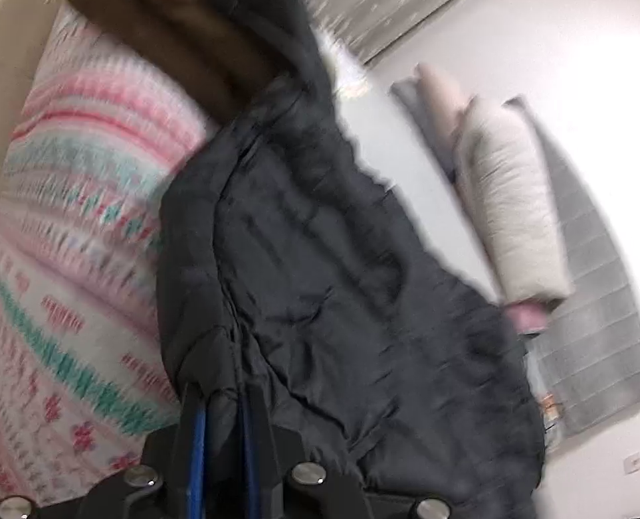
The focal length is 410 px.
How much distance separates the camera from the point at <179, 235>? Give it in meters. 0.23 m.
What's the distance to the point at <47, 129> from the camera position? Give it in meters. Approximately 0.29 m.
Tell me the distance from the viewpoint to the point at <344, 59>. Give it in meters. I'd estimate 1.45 m.
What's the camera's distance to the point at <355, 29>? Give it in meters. It's roughly 2.60 m from the lens.
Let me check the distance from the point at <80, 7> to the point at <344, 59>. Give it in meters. About 1.31 m apart.
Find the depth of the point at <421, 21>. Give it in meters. 2.66 m or so.
